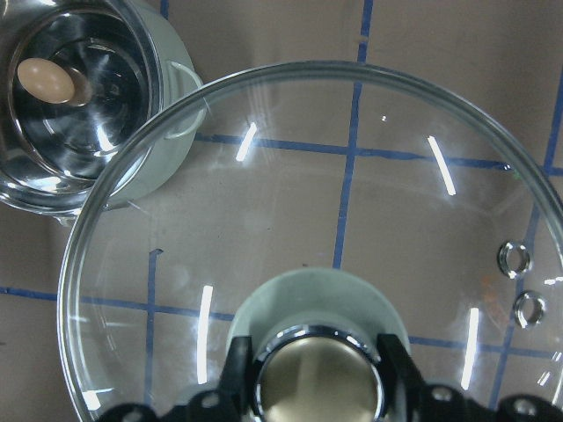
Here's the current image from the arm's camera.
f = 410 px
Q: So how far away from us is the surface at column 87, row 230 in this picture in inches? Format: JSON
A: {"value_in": 7.6}
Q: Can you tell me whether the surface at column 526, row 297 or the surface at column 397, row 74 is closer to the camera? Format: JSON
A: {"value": "surface at column 397, row 74"}
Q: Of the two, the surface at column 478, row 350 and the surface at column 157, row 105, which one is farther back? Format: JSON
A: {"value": "surface at column 478, row 350"}
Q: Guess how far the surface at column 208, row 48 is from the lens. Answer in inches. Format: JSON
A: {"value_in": 19.5}
